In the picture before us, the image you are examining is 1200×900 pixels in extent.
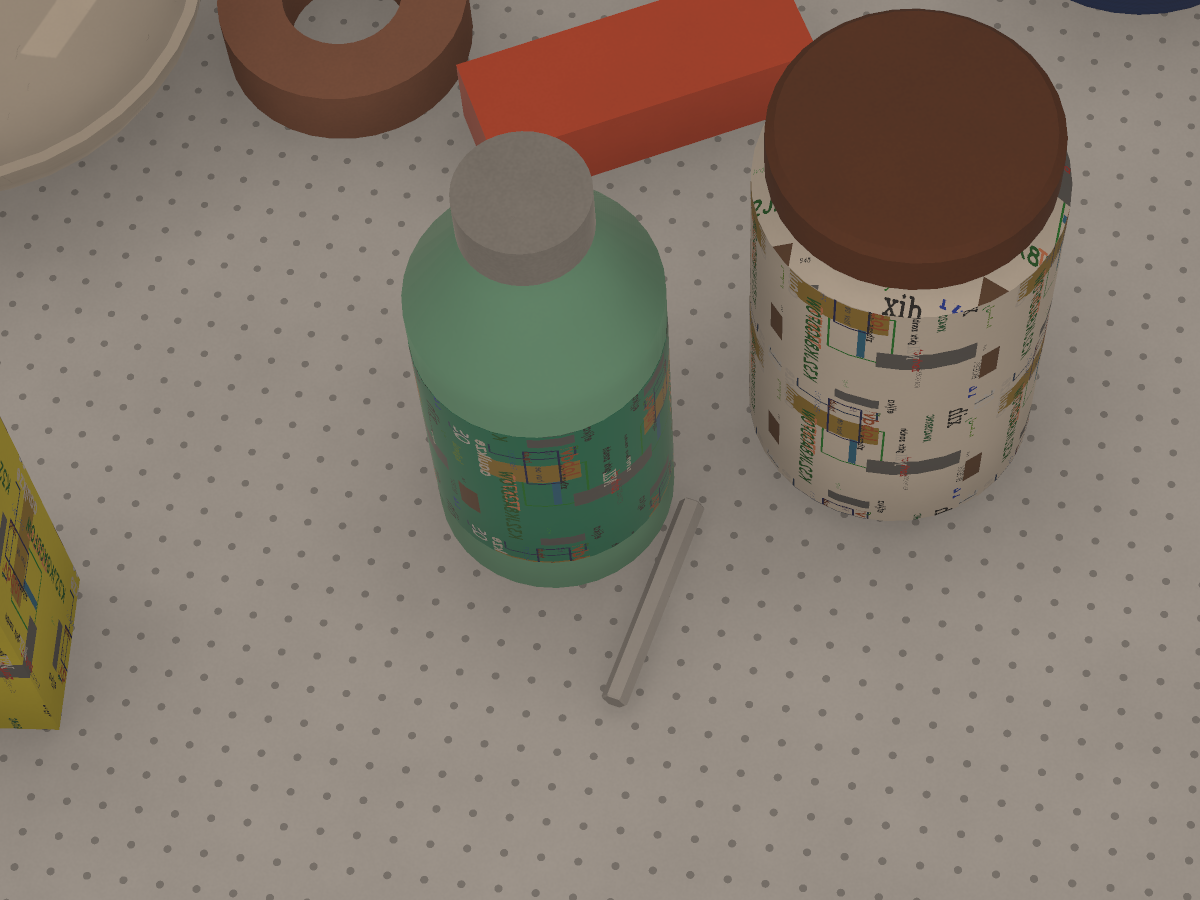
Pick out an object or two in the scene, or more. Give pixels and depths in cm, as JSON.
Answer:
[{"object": "jar", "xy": [903, 260], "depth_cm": 60.5}]

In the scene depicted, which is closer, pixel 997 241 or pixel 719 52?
pixel 997 241

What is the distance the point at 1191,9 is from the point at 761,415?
7.02 inches

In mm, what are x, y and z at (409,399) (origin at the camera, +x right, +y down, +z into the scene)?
(-48, -13, 737)

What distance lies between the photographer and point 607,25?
75.7cm

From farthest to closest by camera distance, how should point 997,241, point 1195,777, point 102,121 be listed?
point 102,121
point 1195,777
point 997,241

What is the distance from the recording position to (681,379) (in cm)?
73.6

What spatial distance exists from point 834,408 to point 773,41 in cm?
13.0

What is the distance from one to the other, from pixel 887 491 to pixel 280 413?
0.513 ft

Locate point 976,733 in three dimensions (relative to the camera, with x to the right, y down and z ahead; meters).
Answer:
(0.089, 0.067, 0.690)

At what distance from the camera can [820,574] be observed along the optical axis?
71.0 cm

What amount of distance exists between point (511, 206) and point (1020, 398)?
0.147m

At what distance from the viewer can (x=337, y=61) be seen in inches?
29.97

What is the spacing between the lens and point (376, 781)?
691 millimetres

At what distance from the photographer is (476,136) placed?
0.762 m

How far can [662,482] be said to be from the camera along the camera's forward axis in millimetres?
698

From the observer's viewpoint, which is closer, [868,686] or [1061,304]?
[868,686]

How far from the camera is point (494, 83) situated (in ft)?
2.463
